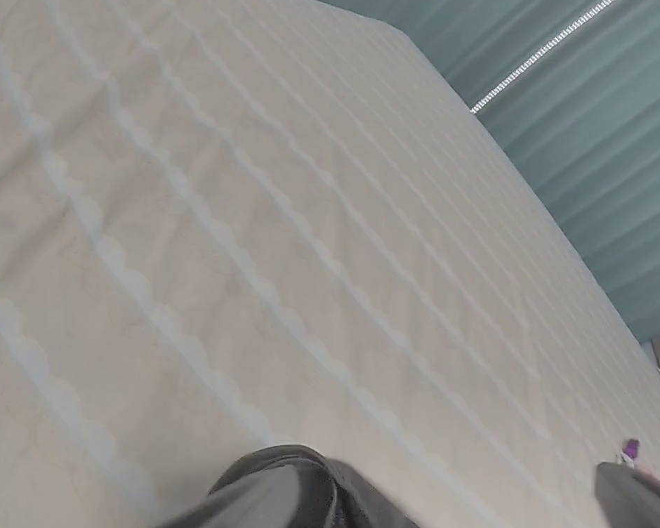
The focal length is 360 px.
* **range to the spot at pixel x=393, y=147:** 21.7 inches
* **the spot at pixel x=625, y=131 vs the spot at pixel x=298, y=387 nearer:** The spot at pixel x=298, y=387
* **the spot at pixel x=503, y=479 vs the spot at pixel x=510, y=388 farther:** The spot at pixel x=510, y=388
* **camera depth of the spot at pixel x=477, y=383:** 14.3 inches
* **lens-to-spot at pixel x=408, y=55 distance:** 36.5 inches
